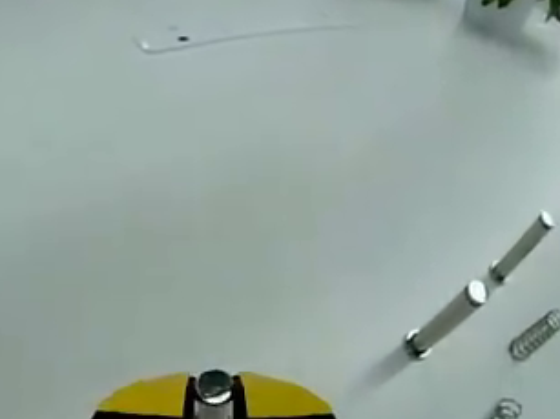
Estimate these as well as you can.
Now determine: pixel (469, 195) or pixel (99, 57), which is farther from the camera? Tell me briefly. I think pixel (99, 57).
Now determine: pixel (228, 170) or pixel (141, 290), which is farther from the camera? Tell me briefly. I think pixel (228, 170).
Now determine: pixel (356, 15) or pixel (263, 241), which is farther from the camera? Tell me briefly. I think pixel (356, 15).
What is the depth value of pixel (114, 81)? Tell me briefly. Depth: 12.0 inches.
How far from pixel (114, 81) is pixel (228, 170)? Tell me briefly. Roughly 5.9 inches.
